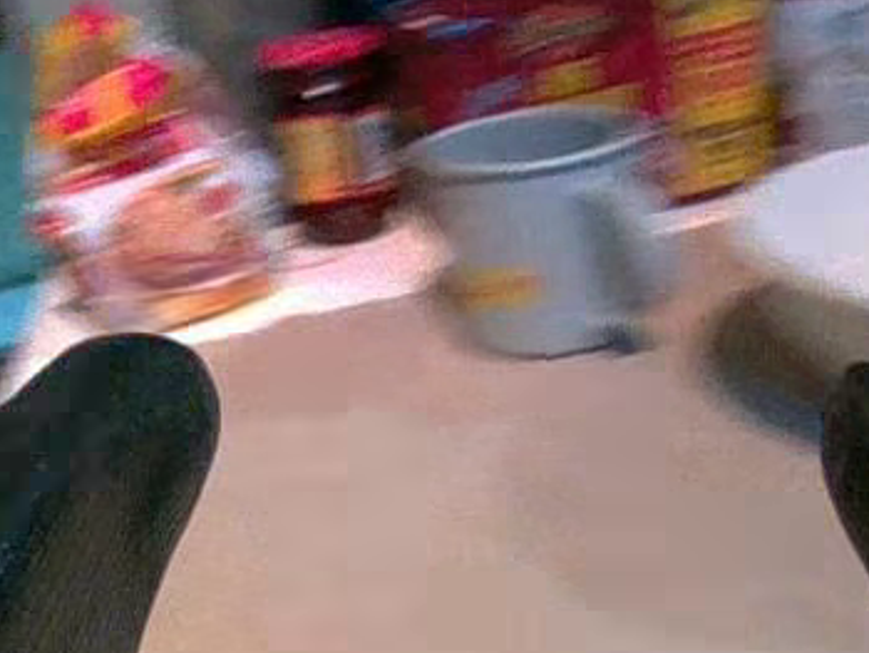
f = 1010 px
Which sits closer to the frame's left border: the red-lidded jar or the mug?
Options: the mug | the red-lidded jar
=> the red-lidded jar
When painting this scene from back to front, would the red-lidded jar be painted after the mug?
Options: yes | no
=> no
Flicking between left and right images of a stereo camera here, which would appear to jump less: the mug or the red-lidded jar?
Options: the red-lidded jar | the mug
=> the red-lidded jar
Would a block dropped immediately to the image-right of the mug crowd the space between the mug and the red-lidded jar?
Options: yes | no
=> no
